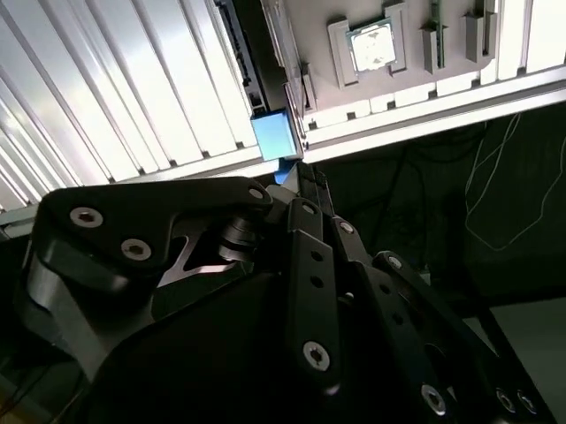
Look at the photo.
What's the camera's distance to point [527, 55]?
(a) 7.0 cm (b) 3.3 cm (c) 14.8 cm (d) 31.4 cm
-> (d) 31.4 cm
Camera-to-point [170, 30] range?
(a) 204.5 cm (b) 109.4 cm (c) 58.5 cm (d) 31.3 cm
-> (d) 31.3 cm
Is point [306, 169] nearer than 9 cm to the camera or not?
(a) No (b) Yes
-> (a) No
I want the depth gap: how far behind point [246, 291] is point [403, 27]?
(a) 20.8 cm (b) 44.1 cm
-> (a) 20.8 cm
Determine the distance from point [527, 55] to point [306, 169].
(a) 4.8 cm (b) 15.8 cm (c) 8.7 cm (d) 28.8 cm
-> (d) 28.8 cm
At what distance from the camera does point [382, 138] appear?
(a) 58.8 cm (b) 36.4 cm
-> (b) 36.4 cm
